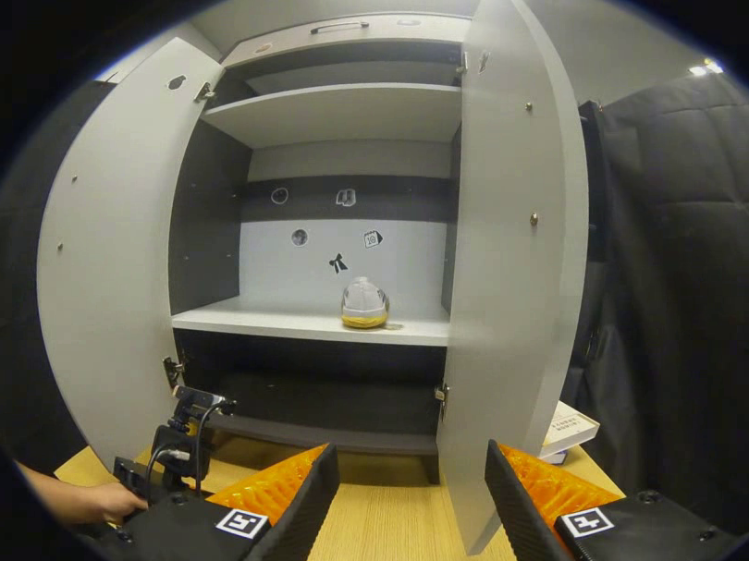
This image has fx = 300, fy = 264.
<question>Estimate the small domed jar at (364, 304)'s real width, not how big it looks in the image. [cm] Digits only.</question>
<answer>6.6</answer>
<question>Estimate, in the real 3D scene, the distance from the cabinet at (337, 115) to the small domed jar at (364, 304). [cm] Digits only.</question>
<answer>43.5</answer>
